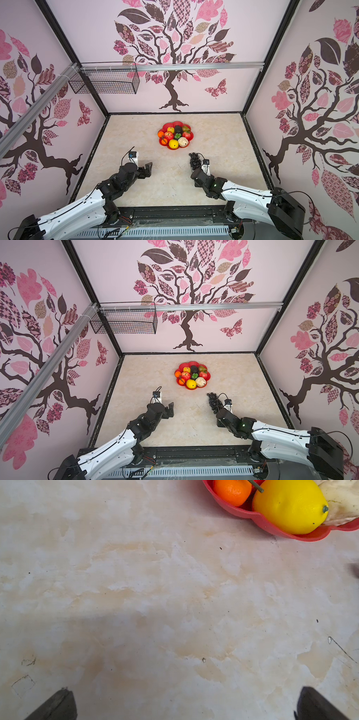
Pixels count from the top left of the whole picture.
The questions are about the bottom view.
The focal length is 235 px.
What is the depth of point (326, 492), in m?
0.26
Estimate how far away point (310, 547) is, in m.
0.31
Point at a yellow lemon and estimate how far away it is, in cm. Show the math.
Position in the image: (289, 503)
Edge pixels: (263, 481), (322, 522)
Size in the image = √((322 - 263)² + (522 - 481)²) = 72 px
True size ≈ 7.3 cm
Depth = focal length · true size / size in the image = 235 · 7.3 / 72 = 23.8 cm
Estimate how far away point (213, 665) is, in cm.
21.1
